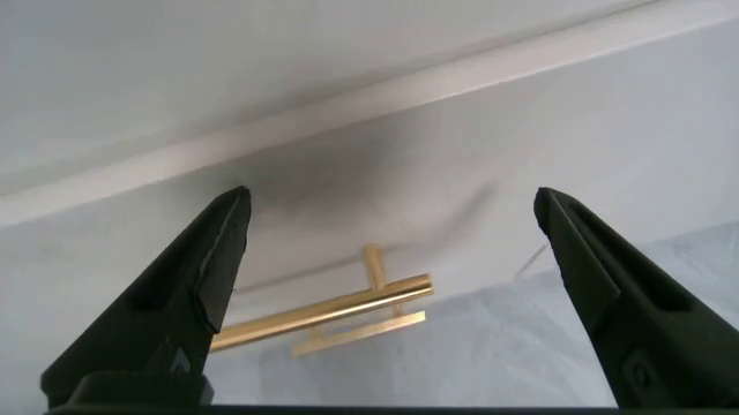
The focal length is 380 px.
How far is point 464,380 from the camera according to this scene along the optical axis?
1.959 feet

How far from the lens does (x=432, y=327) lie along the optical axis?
2.065 ft

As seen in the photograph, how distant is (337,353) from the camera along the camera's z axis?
656 mm

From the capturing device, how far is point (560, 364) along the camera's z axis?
0.582 metres

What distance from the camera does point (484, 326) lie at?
61.8 centimetres

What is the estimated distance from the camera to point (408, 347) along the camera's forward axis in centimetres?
62.9

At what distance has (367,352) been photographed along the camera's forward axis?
0.640 m

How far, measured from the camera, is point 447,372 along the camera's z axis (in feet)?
1.991

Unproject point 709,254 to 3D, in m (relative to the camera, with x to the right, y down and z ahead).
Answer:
(0.550, 0.073, 0.606)

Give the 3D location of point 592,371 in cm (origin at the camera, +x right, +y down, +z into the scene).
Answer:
(34.1, 24.8, 57.1)

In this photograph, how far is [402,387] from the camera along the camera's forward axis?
24.10 inches

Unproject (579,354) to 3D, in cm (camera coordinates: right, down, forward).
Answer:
(32.7, 22.6, 58.3)
